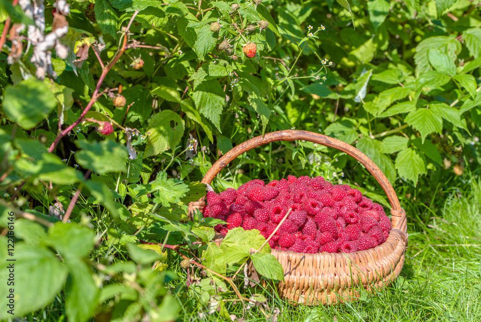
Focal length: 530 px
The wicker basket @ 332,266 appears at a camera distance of 81 cm.
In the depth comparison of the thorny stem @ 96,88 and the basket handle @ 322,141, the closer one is the thorny stem.
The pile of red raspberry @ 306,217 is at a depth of 89 cm.
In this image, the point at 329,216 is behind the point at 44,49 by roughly 25 cm.
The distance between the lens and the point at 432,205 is 131 cm.
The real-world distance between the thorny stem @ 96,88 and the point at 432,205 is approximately 95 cm.
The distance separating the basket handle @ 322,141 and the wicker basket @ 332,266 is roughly 24 cm.
